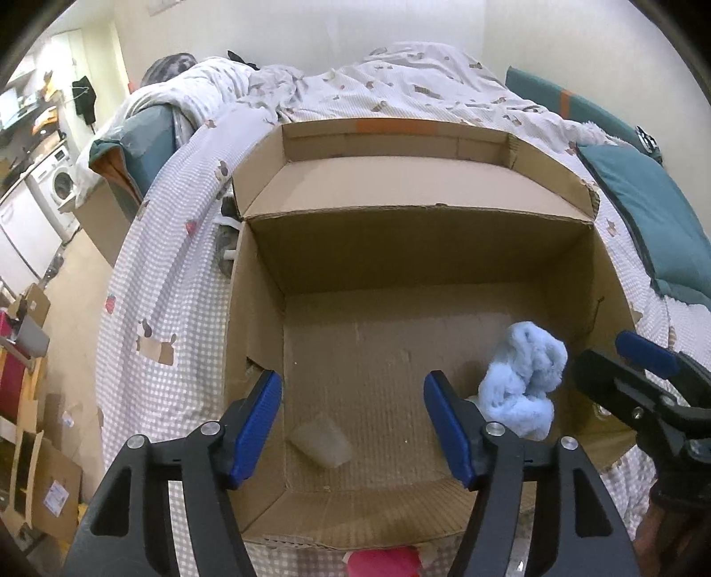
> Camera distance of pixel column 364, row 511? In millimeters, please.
129 millimeters, roughly.
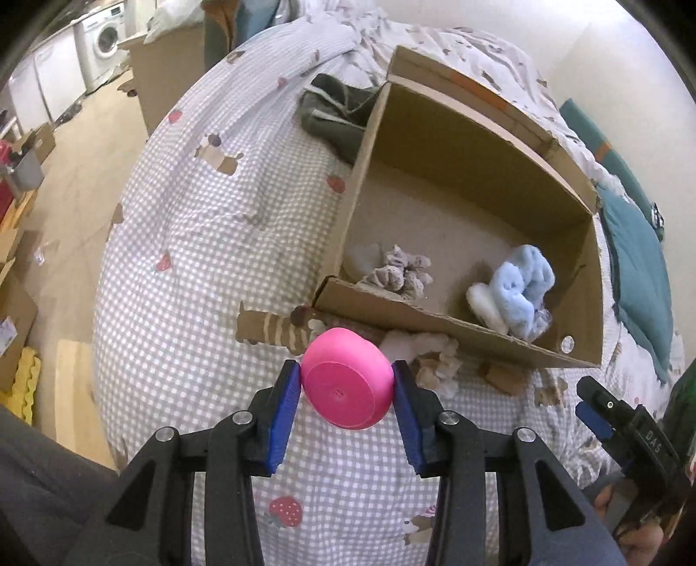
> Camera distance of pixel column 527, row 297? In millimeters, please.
229 millimeters, roughly.
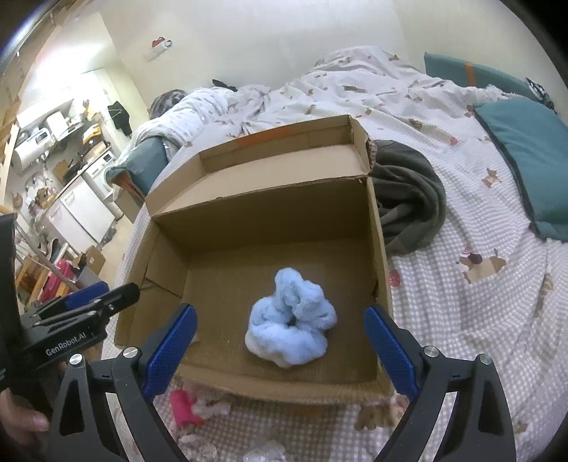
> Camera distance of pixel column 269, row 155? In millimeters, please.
358 millimeters, roughly.
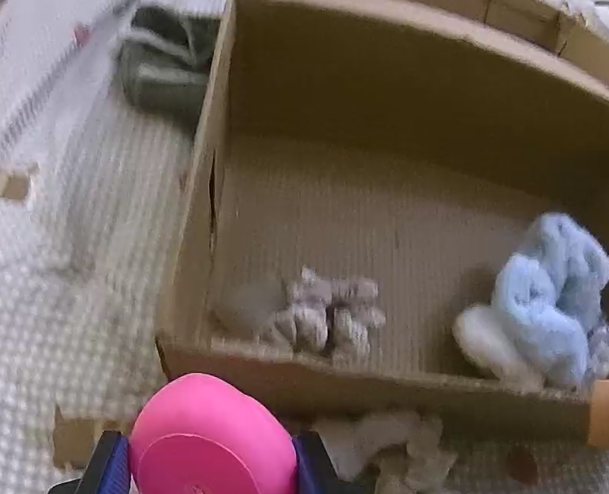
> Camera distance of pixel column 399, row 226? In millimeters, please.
289 millimeters, roughly.
